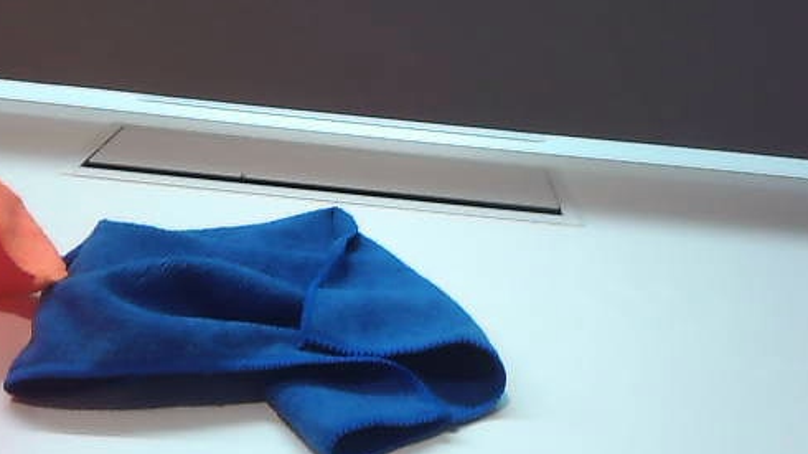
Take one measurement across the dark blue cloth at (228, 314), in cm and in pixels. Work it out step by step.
Physical size ~ 21.0 cm
Endpoints: (65, 279), (503, 374)
Apparent size = sqrt((503 - 65)**2 + (374 - 279)**2) = 448 px
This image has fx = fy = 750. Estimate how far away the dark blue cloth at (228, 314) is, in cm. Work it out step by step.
Depth = focal length * physical size / apparent size = 750 * 21.0 / 448 = 35.2 cm
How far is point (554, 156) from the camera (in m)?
0.694
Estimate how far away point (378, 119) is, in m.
0.679
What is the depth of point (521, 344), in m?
0.416
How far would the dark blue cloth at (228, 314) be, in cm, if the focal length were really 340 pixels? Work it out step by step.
Depth = focal length * physical size / apparent size = 340 * 21.0 / 448 = 15.9 cm
